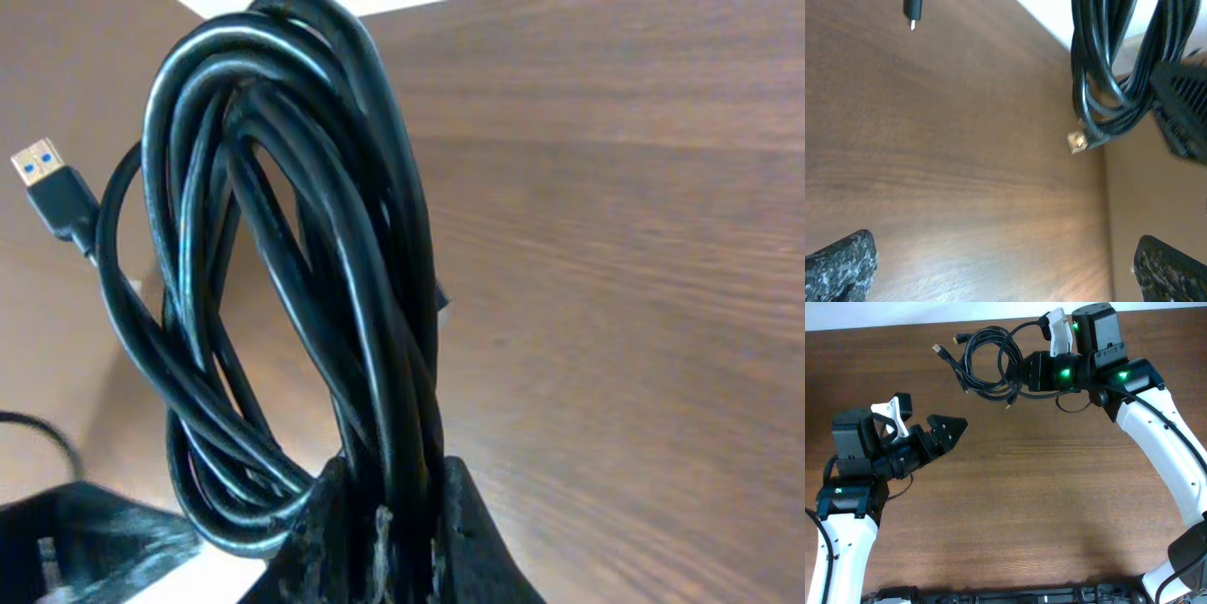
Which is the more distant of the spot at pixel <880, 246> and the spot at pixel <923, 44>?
the spot at pixel <923, 44>

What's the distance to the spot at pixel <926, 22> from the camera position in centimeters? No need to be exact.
39cm

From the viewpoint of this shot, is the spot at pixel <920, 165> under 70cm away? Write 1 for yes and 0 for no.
1

